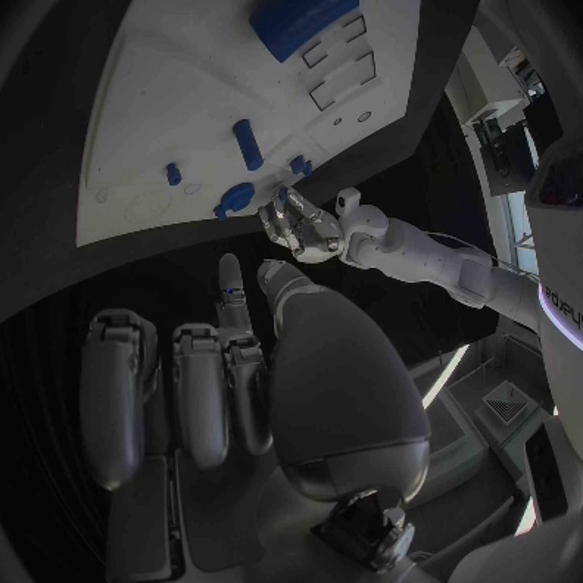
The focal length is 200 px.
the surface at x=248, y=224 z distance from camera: 0.536 metres
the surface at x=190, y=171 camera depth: 0.187 metres
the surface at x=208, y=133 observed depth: 0.149 metres
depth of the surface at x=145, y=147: 0.116 metres
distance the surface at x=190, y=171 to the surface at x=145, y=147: 0.072 metres
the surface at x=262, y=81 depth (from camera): 0.131 metres
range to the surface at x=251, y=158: 0.161 metres
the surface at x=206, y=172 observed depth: 0.212 metres
